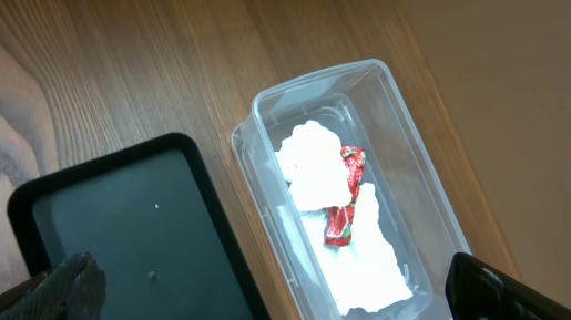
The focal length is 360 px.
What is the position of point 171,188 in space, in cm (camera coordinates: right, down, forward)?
(-13.2, 3.3, 41.4)

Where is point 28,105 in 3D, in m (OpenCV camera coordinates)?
(-0.280, -0.059, 0.378)

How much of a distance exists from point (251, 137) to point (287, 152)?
0.06m

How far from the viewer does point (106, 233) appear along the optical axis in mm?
381

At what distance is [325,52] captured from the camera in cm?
53.5

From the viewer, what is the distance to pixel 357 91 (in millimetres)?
490

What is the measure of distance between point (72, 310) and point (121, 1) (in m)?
0.45

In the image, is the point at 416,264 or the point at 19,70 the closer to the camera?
the point at 19,70

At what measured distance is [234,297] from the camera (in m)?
0.42

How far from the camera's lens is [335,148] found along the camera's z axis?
0.48m

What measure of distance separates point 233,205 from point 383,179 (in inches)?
8.50

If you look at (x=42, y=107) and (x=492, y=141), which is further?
(x=492, y=141)

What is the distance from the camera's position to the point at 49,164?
1.232ft

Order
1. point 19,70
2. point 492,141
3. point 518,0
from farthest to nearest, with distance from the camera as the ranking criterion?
point 492,141
point 518,0
point 19,70

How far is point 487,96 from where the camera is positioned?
536 millimetres

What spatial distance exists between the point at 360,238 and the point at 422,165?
12.2 cm

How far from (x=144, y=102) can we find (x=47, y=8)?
157 mm

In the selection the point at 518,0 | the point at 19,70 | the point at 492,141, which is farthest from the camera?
the point at 492,141

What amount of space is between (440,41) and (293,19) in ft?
0.79

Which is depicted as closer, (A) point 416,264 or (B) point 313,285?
(B) point 313,285

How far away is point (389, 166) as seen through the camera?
499mm

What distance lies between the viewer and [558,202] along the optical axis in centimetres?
49.8

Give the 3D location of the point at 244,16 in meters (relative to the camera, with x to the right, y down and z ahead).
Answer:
(-0.058, -0.204, 0.498)
